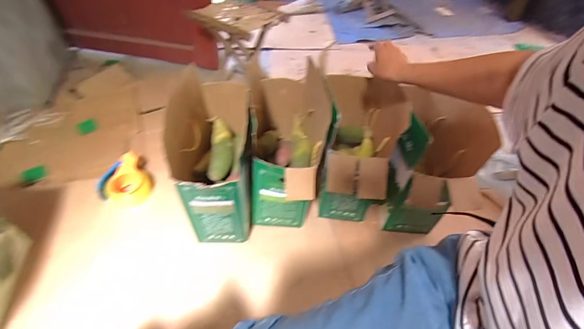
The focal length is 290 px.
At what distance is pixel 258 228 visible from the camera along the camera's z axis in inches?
32.02

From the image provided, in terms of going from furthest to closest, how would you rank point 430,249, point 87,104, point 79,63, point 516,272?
1. point 79,63
2. point 87,104
3. point 430,249
4. point 516,272

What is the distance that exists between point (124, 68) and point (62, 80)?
0.839 ft

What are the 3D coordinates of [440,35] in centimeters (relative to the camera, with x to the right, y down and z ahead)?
(95.5, -83.2, 187.2)

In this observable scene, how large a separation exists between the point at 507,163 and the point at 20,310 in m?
1.478

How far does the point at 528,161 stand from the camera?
0.822ft

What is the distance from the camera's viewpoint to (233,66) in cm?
144.4

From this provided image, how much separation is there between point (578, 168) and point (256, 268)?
70.8 centimetres

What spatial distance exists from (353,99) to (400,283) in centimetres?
65.9

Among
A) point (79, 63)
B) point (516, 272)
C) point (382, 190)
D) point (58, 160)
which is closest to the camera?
point (516, 272)

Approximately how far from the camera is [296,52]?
5.030 ft

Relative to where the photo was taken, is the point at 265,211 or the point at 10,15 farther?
the point at 10,15

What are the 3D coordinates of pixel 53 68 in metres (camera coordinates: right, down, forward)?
(-1.015, -0.408, 1.235)

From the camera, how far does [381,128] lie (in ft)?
2.664

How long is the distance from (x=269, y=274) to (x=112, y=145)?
0.744 m

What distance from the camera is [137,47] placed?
1380 millimetres

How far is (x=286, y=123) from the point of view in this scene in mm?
1015

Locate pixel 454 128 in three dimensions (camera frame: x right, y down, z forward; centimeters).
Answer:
(41.8, -9.1, 74.5)

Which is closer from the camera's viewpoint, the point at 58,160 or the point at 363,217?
the point at 363,217

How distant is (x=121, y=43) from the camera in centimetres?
136.8

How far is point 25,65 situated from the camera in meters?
1.098

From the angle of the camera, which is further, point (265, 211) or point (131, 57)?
point (131, 57)

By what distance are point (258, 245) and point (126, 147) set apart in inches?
24.70
